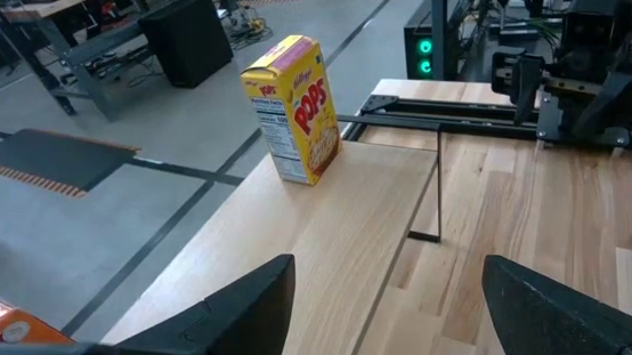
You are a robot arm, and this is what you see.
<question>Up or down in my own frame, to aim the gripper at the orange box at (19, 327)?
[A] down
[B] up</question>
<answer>[A] down</answer>
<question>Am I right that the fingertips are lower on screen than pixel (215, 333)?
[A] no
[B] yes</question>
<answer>[A] no</answer>
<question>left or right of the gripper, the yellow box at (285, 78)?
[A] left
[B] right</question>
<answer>[A] left</answer>
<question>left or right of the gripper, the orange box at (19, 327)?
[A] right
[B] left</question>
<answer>[B] left</answer>
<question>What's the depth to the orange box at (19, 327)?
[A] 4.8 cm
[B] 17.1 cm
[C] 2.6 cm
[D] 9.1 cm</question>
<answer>[B] 17.1 cm</answer>
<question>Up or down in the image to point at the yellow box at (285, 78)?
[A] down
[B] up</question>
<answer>[B] up</answer>
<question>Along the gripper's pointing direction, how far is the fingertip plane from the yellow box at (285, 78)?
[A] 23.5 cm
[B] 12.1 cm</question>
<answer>[A] 23.5 cm</answer>
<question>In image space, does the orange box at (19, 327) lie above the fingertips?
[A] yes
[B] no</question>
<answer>[B] no</answer>
